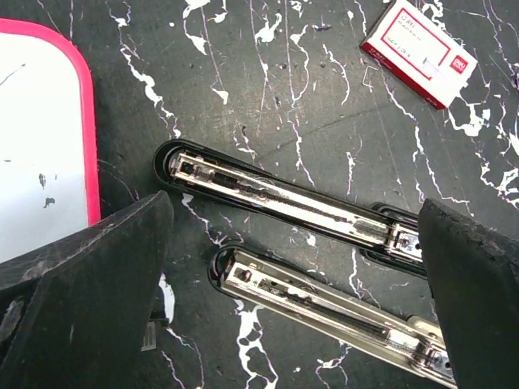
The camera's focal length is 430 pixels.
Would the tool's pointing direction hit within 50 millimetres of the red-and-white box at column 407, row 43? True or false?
false
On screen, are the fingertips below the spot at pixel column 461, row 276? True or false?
false
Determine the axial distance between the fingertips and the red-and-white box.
about 146 millimetres
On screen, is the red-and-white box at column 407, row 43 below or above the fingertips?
above
